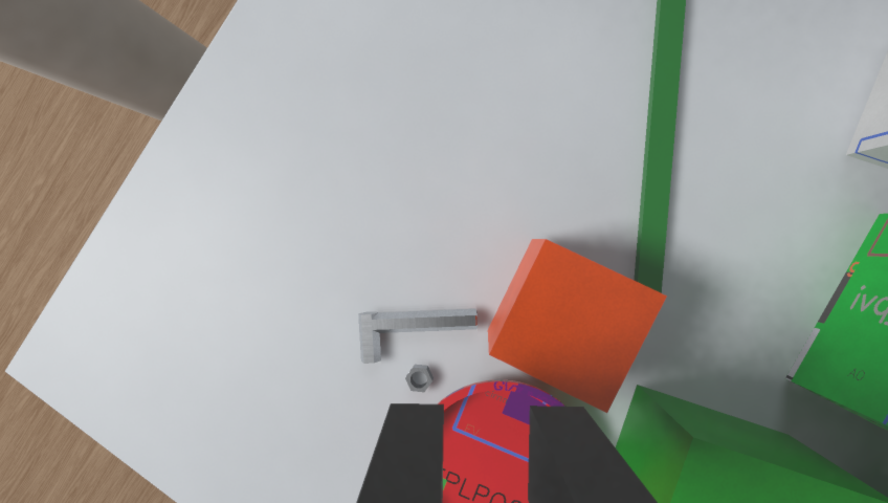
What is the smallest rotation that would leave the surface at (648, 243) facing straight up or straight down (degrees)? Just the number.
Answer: 0
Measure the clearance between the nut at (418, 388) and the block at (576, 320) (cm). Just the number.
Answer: 3
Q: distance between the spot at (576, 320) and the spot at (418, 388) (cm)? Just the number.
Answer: 7
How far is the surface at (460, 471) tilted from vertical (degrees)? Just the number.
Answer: 90
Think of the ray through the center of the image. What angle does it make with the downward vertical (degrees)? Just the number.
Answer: 5
